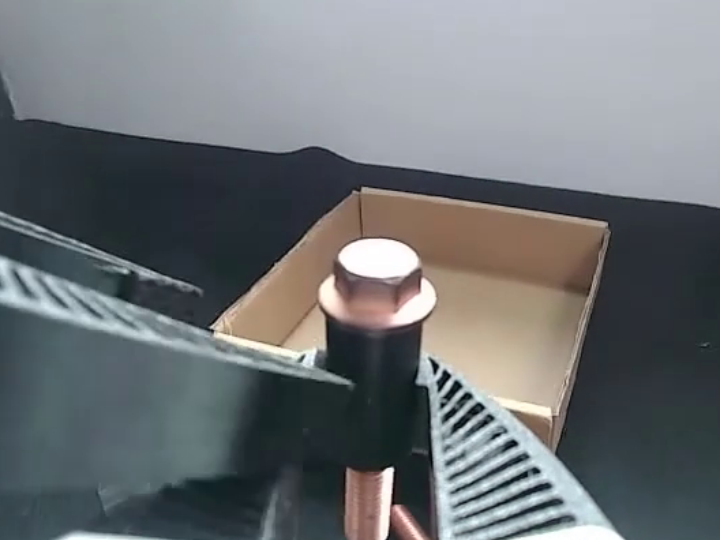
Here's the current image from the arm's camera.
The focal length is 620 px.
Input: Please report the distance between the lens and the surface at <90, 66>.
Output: 61.2 centimetres or so.
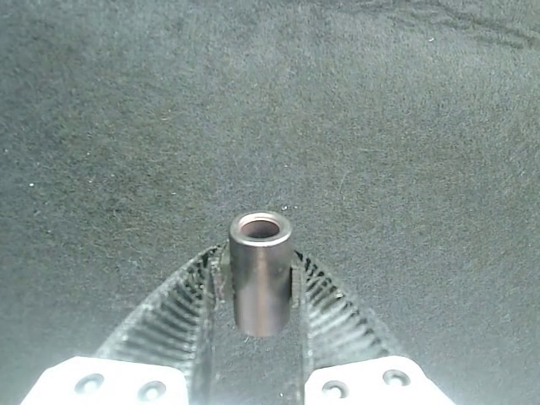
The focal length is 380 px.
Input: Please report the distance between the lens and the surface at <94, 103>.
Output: 16.2 centimetres or so.
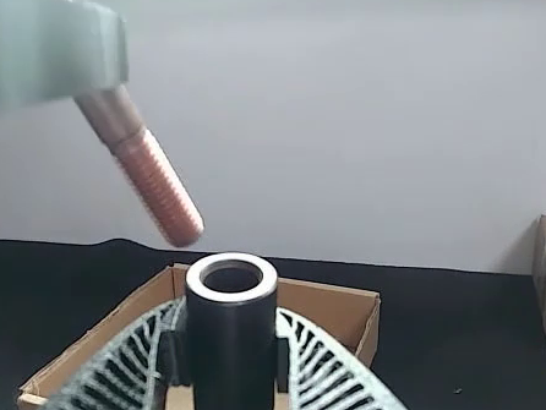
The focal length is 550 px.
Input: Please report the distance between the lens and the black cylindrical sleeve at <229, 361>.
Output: 11.3 centimetres or so.
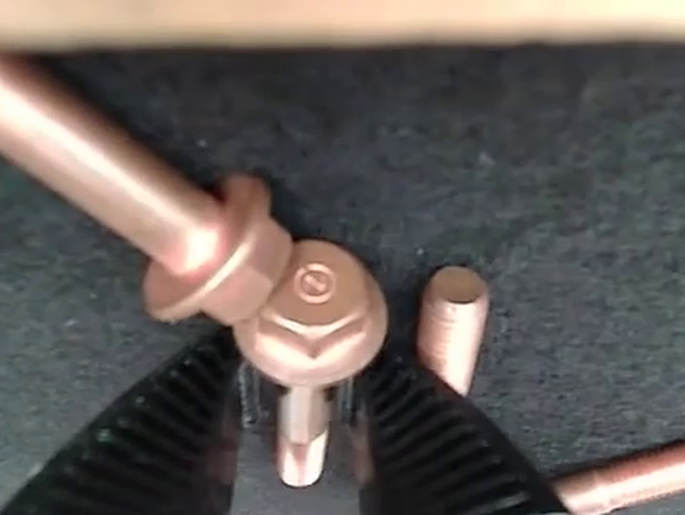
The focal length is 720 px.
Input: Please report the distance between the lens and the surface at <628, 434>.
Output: 15.0 centimetres or so.
